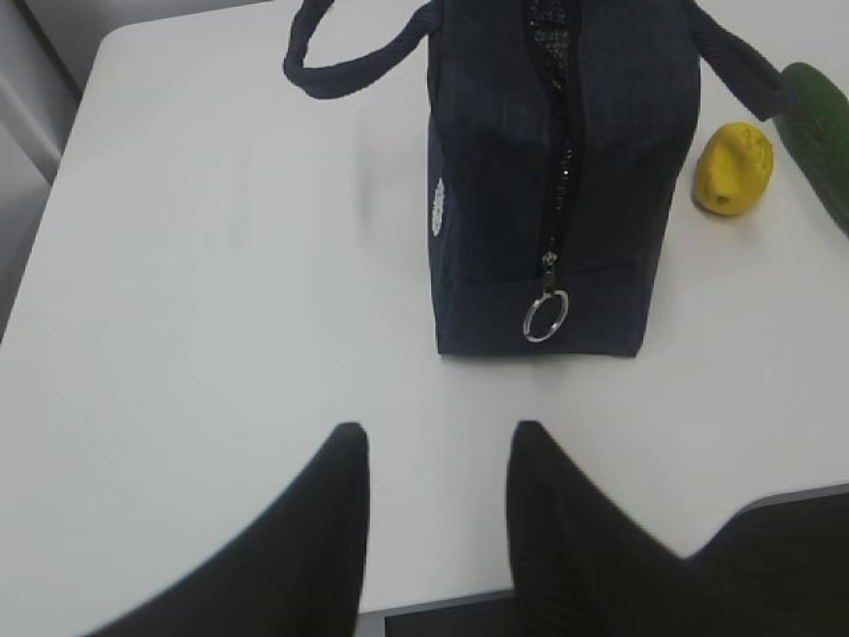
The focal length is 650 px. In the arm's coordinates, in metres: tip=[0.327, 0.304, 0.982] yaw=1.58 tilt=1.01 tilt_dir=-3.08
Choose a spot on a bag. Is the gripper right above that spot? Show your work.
Bag: at (563, 171)
Going straight down, the gripper lands: below the image
Gap right in the image ≈ 0.050 m
Gap up in the image ≈ 0.169 m
Image right, in the arm's axes = (cos(yaw), sin(yaw)) = (cos(1.58), sin(1.58)) = (-0.009, 1.000)
Image up, in the arm's axes = (-sin(yaw), cos(yaw)) = (-1.000, -0.009)
Move = gap right · image right + gap up · image up = 0.050 · (-0.009, 1.000) + 0.169 · (-1.000, -0.009) = (-0.169, 0.048) m
Target = tip + move = (0.327, 0.304) + (-0.169, 0.048) = (0.158, 0.352) m
Distance to move = √((-0.169)² + 0.048²) = 0.176 m
Lined up (within 0.02 m)? 0.176 ≥ 0.02, so no
